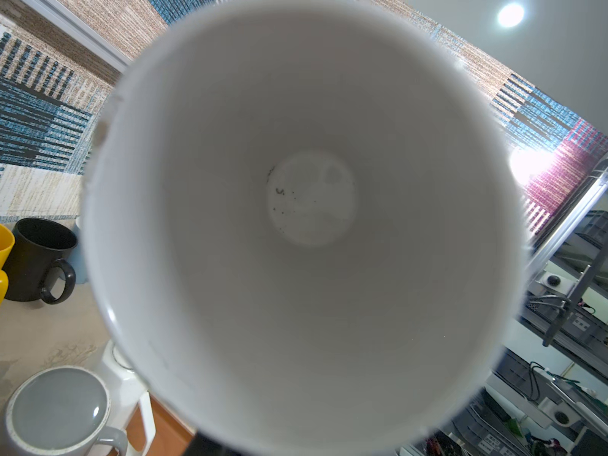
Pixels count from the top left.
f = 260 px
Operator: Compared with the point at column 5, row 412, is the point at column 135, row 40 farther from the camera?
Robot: Yep.
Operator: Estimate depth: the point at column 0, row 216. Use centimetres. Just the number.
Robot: 44.6
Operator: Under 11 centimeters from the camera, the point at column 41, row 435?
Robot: Nope.
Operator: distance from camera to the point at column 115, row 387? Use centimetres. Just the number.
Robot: 25.5
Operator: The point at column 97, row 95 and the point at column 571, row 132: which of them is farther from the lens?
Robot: point at column 571, row 132
